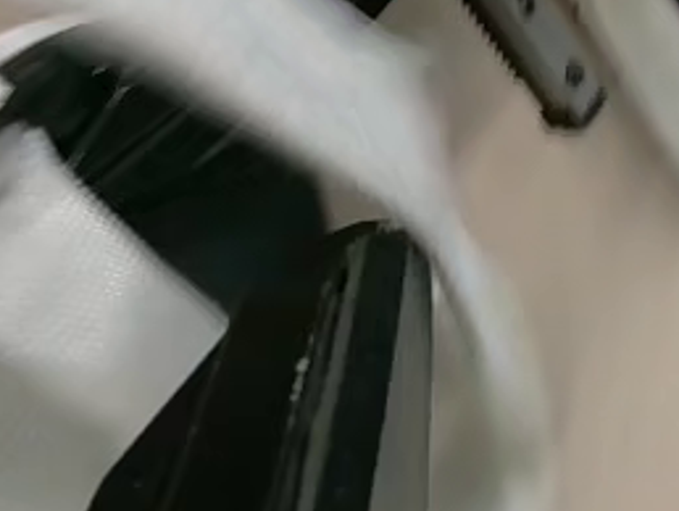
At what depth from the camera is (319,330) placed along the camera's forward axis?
0.075m

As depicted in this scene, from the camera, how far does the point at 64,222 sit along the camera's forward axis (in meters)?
0.154

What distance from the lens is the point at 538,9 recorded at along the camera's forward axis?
19.4 centimetres

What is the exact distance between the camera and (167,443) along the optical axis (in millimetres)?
70

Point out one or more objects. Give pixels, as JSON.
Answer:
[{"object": "tan table", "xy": [672, 388]}]

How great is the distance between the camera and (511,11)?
190 millimetres

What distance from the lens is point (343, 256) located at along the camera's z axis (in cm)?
8.3

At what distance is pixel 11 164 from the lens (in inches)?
5.92
